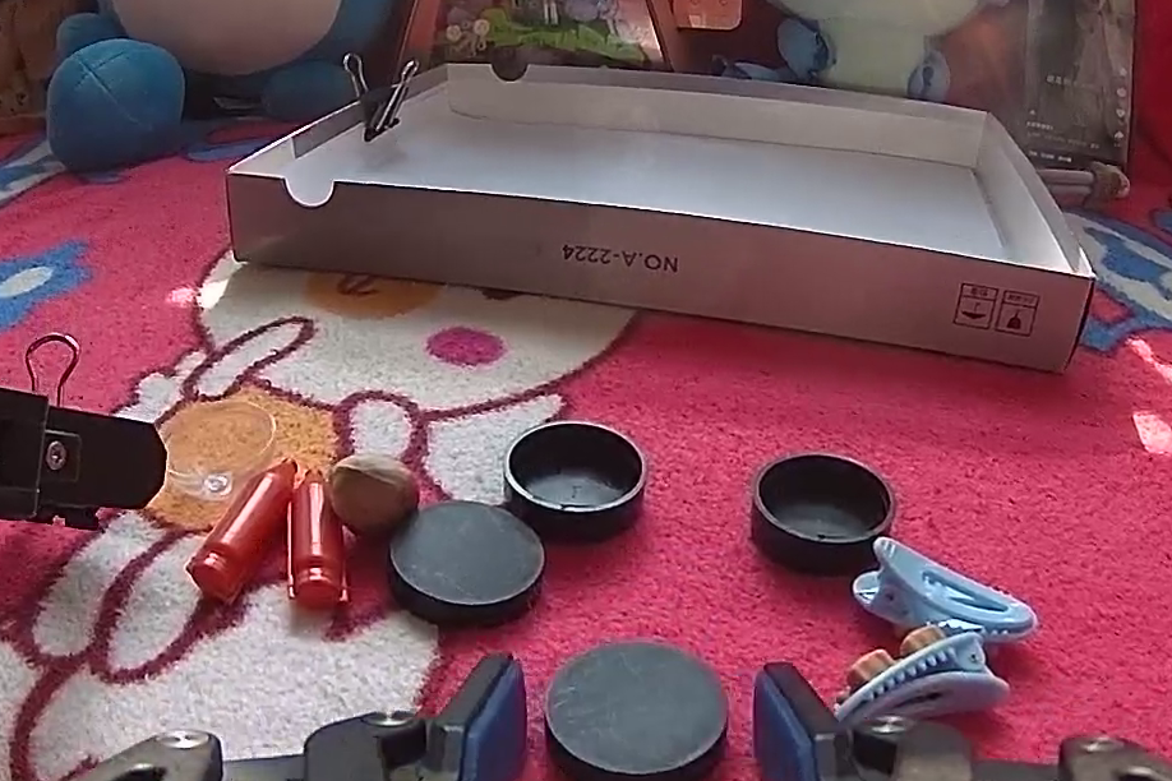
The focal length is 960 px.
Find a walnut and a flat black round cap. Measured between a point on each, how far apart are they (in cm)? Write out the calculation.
Walnut: at (373, 494), depth ≈ 19.7 cm
Flat black round cap: at (636, 719), depth ≈ 14.9 cm
Difference across the image ≈ 6.6 cm
Depth difference = 19.7 - 14.9 = 4.8 cm
Total distance = √(difference across the image² + depth difference²) = √(6.6² + 4.8²) = 8.2 cm
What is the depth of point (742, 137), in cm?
48.5
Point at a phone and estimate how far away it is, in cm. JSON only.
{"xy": [1081, 44], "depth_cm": 50.3}
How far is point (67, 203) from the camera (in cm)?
38.9
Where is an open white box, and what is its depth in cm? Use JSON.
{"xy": [660, 255], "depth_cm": 29.5}
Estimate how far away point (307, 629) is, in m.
0.18
